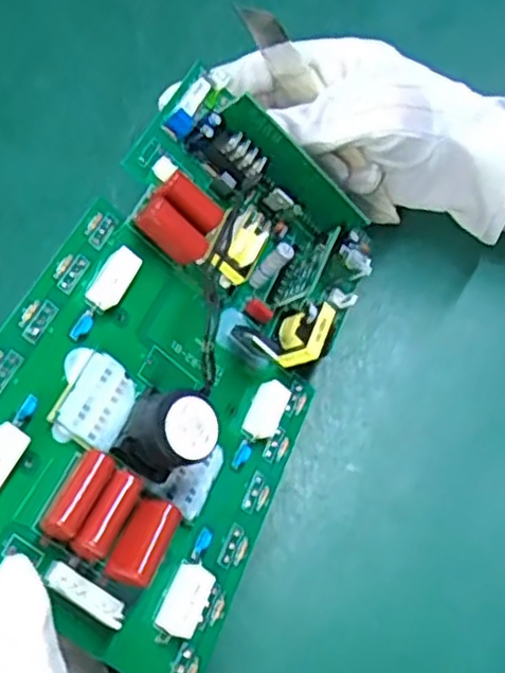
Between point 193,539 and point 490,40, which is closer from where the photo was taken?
point 193,539

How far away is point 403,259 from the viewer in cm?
38.9

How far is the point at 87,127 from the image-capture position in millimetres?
410

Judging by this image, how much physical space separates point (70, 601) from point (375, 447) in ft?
0.58

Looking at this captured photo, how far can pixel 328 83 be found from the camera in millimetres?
333

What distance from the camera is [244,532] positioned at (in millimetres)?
281

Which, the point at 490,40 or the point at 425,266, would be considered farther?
the point at 490,40

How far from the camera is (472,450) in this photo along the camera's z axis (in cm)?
36.2

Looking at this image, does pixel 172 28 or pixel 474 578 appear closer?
pixel 474 578

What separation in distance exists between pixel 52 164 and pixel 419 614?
0.966 feet

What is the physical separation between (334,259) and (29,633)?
0.20 m

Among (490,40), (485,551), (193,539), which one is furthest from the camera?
(490,40)

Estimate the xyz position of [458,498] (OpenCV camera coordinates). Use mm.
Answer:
(95, 75, 353)

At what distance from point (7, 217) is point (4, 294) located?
45 mm

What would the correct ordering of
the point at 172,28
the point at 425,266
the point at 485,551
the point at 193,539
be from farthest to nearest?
the point at 172,28, the point at 425,266, the point at 485,551, the point at 193,539

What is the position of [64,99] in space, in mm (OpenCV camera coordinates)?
(-111, -140, 414)

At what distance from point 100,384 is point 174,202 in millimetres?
77

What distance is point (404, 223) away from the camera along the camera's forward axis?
0.39m

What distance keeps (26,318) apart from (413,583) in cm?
21.0

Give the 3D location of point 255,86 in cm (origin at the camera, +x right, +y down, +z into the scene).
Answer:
(0.1, -11.8, 33.9)

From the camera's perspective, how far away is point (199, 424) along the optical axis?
0.24m

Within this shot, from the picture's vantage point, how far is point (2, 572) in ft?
0.71

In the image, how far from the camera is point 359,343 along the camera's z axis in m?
0.38
